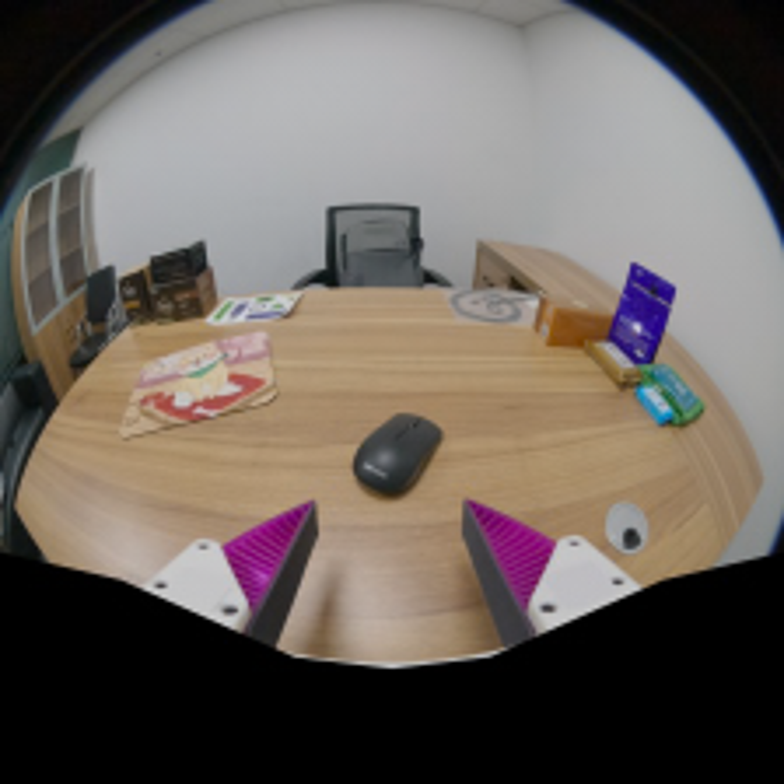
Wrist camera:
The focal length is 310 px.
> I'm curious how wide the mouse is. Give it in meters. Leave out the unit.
0.060
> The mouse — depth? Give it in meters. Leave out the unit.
0.273
